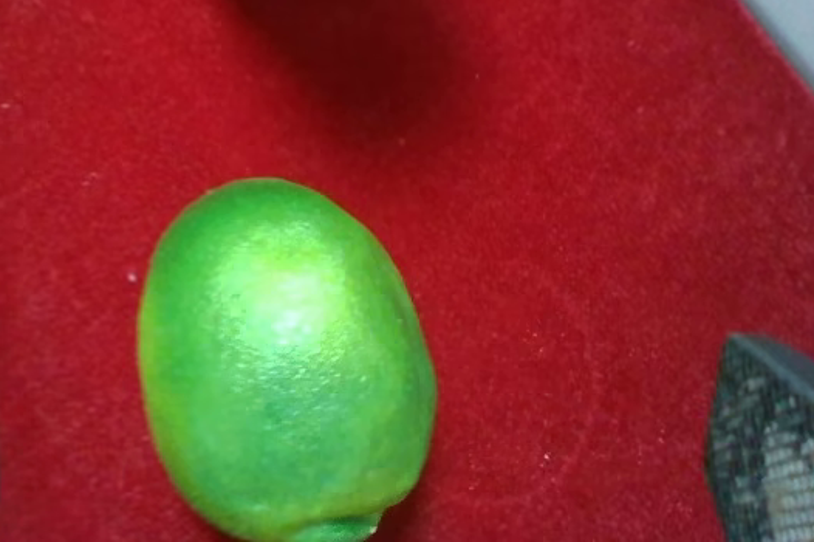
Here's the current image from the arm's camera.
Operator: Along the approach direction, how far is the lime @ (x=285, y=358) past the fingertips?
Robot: About 57 mm
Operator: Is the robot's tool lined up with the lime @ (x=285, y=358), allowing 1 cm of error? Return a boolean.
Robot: False
